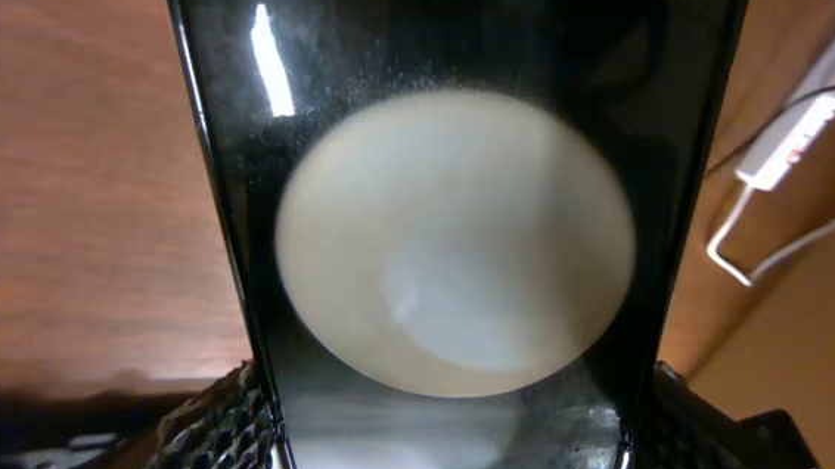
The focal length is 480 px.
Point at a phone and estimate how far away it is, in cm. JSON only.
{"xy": [595, 37], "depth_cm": 6.5}
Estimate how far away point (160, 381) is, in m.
0.305
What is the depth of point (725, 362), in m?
0.856
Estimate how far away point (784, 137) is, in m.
0.502
